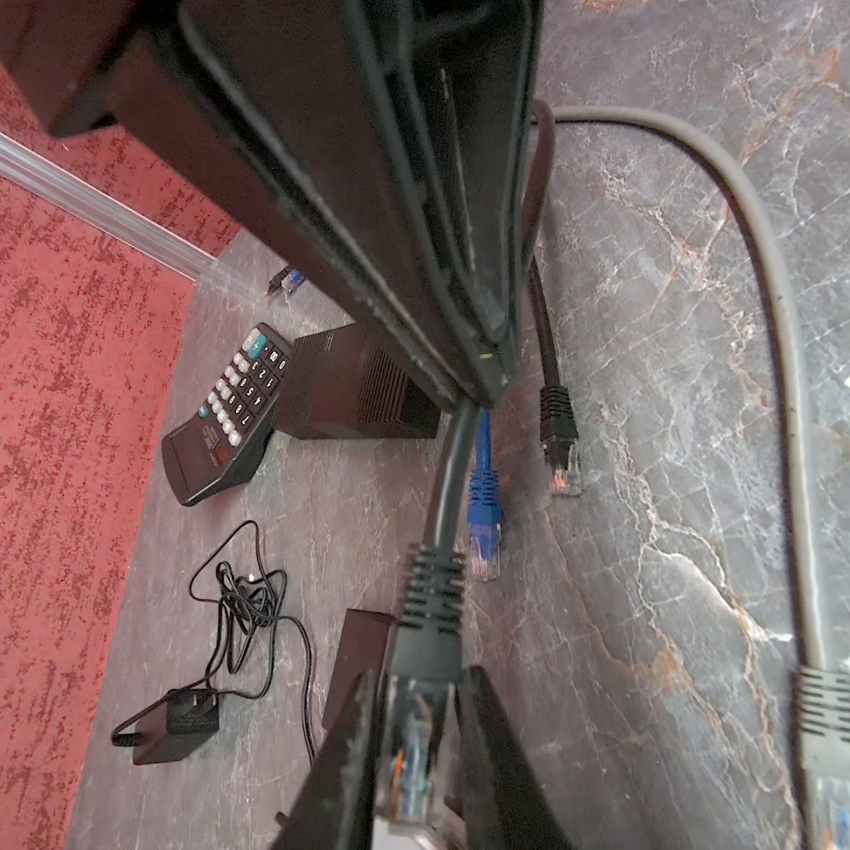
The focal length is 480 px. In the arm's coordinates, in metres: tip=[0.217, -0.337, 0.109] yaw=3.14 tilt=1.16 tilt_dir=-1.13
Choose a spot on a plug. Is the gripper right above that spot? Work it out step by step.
Plug: at (411, 751)
Where the gripper would land: (629, 700)
Offset right in the image ≈ 0.008 m, after correcting for the viewing angle (in raw pixels, the point is left of the landing spot)
Offset up in the image ≈ -0.007 m
Image right, in the arm's axes = (cos(yaw), sin(yaw)) = (cos(3.14), sin(3.14)) = (-1.000, 0.002)
Image up, in the arm's axes = (-sin(yaw), cos(yaw)) = (-0.002, -1.000)
Move = offset right * image right + offset up * image up = 0.008 * (-1.000, 0.002) + (-0.007) * (-0.002, -1.000) = (-0.008, 0.007) m
New position = tip + move = (0.217, -0.337) + (-0.008, 0.007) = (0.209, -0.330) m
Length of the move = sqrt((-0.008)^2 + 0.007^2) = 0.011 m
Lined up (within 0.02 m)? 0.011 < 0.02, so yes
